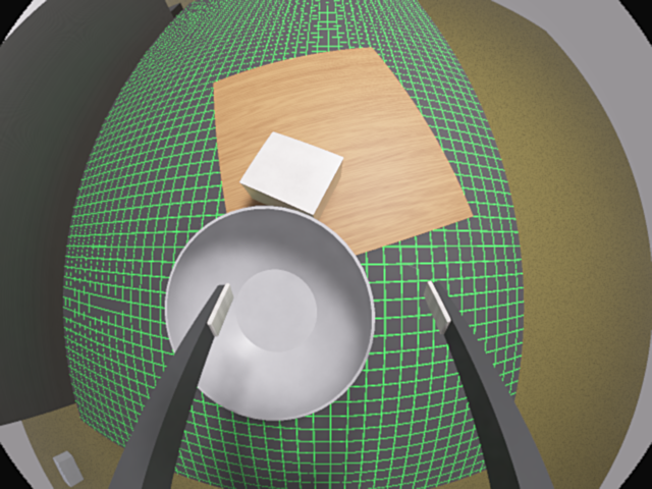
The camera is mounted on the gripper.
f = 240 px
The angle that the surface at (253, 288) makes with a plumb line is 90°.
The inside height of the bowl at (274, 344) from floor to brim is 5.9 cm.
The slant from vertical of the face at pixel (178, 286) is 10°.
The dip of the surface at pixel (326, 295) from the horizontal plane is 34°.
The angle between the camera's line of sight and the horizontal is 79°.
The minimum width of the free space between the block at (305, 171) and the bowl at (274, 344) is 1.0 cm.
